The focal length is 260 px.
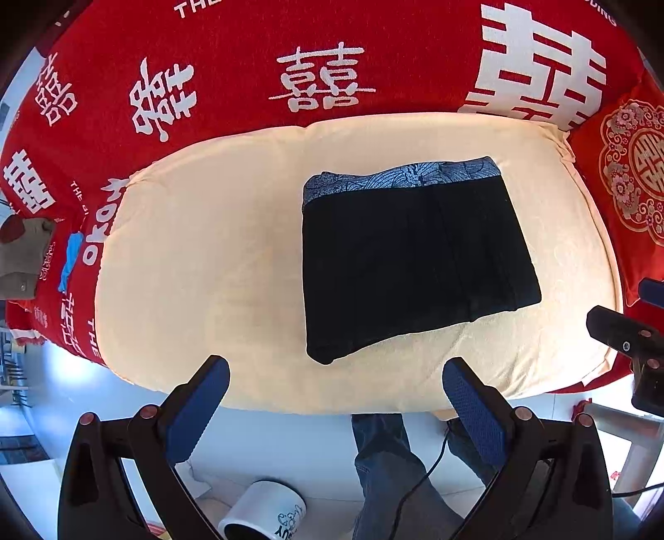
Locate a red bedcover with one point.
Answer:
[207,50]

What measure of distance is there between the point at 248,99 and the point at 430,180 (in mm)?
369

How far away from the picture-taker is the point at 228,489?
0.72m

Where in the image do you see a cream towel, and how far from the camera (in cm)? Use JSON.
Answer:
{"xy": [207, 258], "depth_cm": 39.1}

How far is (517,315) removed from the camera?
0.933ft

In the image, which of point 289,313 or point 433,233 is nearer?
point 433,233

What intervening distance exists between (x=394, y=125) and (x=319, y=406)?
19.24 inches

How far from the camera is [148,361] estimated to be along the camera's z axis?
0.37 m

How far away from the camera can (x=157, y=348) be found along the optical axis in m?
0.37

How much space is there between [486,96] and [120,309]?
2.806 feet

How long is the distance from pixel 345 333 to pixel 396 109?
1.373 ft

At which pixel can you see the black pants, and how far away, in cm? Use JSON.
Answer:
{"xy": [415, 261], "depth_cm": 26.2}

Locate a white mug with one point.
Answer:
(265, 515)

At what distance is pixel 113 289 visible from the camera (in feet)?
1.37

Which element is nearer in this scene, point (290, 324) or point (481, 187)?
point (481, 187)

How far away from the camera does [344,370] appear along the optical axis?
1.064ft

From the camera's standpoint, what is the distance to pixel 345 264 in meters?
0.27

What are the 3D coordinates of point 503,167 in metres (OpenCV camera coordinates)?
(0.298, -0.200, 0.339)

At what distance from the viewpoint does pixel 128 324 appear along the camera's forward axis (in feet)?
1.29

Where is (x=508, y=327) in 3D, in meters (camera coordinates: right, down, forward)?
(0.239, 0.062, 0.285)

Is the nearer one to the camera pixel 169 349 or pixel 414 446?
pixel 169 349
